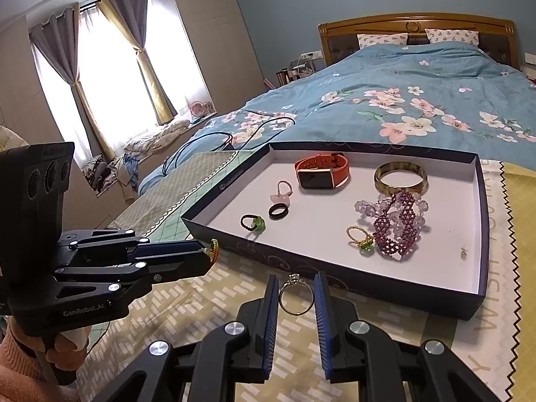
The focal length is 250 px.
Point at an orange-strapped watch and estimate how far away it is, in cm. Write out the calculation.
Position in the image: (325, 170)
Endpoints: (296, 174), (348, 169)
Apparent size = sqrt((348 - 296)^2 + (174 - 169)^2) = 52 px
Real size: about 6.1 cm
Depth = focal length * real size / apparent size = 250 * 6.1 / 52 = 29.3 cm
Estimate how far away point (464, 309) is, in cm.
12.2
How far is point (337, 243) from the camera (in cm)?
21.7
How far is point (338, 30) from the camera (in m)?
1.76
